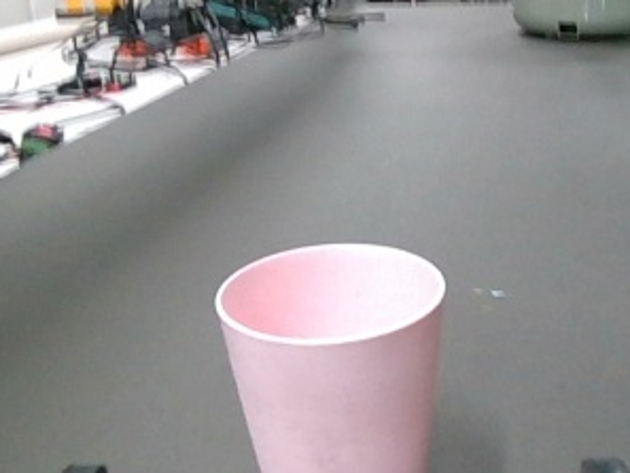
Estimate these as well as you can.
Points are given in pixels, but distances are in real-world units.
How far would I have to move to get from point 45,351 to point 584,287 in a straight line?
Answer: A straight line from point 45,351 to point 584,287 would be 287 mm long.
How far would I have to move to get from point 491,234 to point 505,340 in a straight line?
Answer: A straight line from point 491,234 to point 505,340 would be 145 mm long.
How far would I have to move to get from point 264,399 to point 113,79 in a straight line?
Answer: A straight line from point 264,399 to point 113,79 would be 997 mm long.
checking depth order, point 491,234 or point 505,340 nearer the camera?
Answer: Out of point 491,234 and point 505,340, closest to the camera is point 505,340.
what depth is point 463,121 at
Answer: Point 463,121 has a depth from the camera of 823 mm.
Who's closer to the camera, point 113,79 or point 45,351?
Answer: Looking at point 113,79 and point 45,351, the camera sits closer to point 45,351.
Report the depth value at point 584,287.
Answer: As far as I can tell, point 584,287 is 446 mm from the camera.
